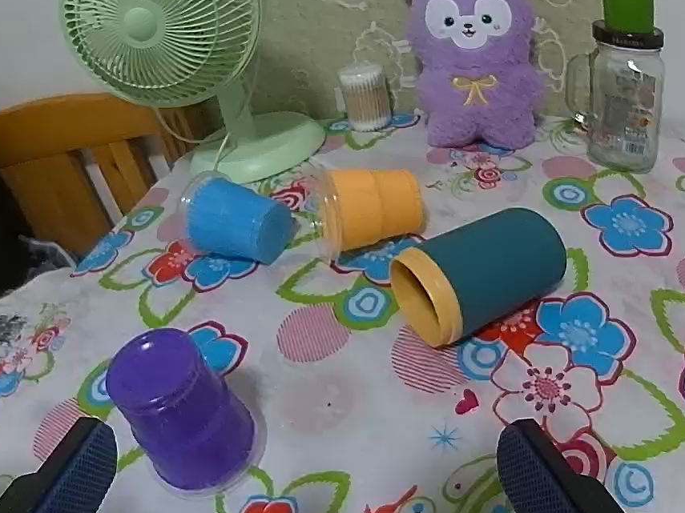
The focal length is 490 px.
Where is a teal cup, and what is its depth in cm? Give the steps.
Location: (478, 272)
Edges: (457, 227), (502, 317)
Size in pixels = sqrt((502 - 457)**2 + (317 - 227)**2) = 101 px
True size ~ 6.3 cm
Depth = focal length * true size / size in pixels = 490 * 6.3 / 101 = 30.6 cm
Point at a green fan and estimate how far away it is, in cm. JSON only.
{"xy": [166, 20], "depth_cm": 39.4}
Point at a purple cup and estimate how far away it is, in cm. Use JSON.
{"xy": [186, 412], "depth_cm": 23.1}
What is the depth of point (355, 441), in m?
0.268
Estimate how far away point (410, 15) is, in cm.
47.2
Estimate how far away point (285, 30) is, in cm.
58.0
